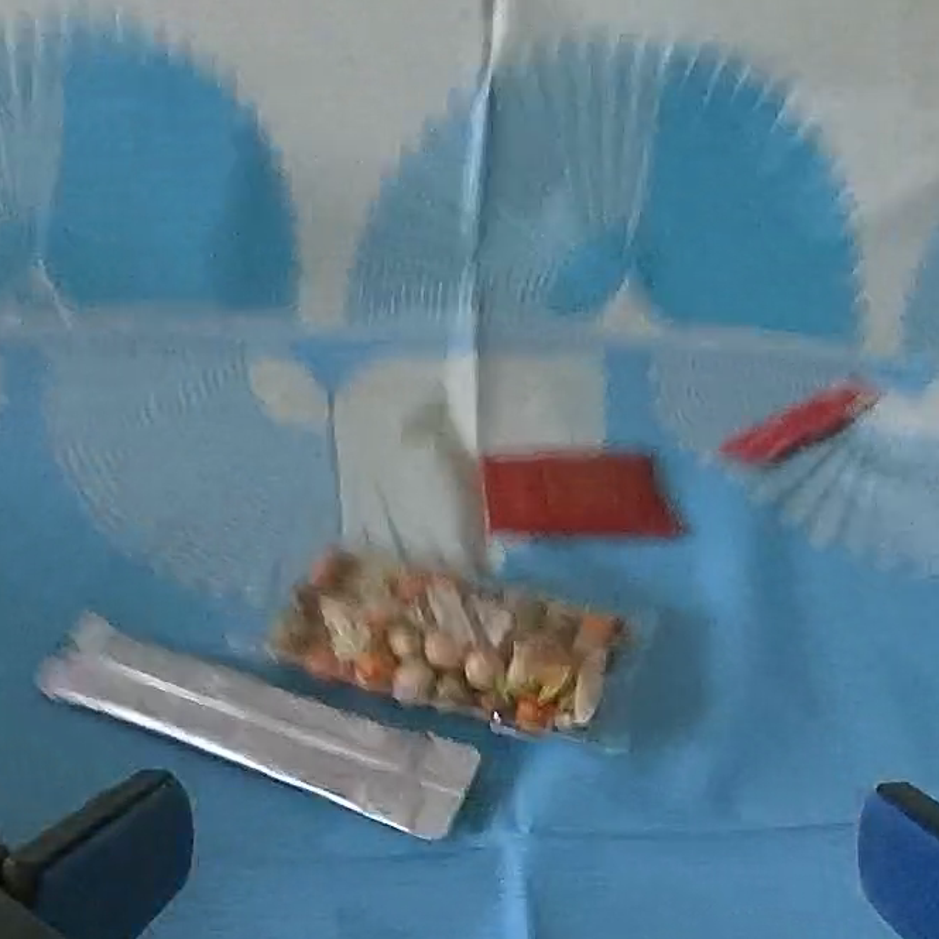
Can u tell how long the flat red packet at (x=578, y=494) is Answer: 8.1 cm
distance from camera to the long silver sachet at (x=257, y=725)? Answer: 35.1 cm
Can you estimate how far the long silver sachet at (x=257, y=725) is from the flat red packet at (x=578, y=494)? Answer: 17.8 cm
